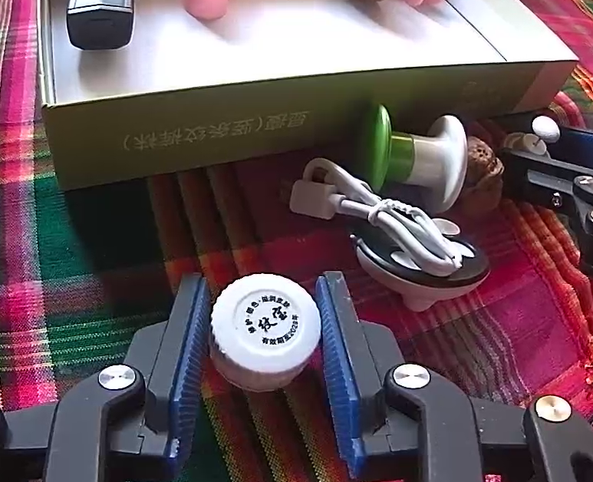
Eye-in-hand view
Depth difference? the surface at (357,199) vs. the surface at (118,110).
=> Approximately 2 cm
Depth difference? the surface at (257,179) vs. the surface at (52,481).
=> Approximately 10 cm
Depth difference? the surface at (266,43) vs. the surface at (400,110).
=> Approximately 3 cm
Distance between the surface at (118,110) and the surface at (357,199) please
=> Approximately 7 cm
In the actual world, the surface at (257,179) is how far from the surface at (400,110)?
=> Approximately 6 cm
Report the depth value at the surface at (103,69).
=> Approximately 16 cm
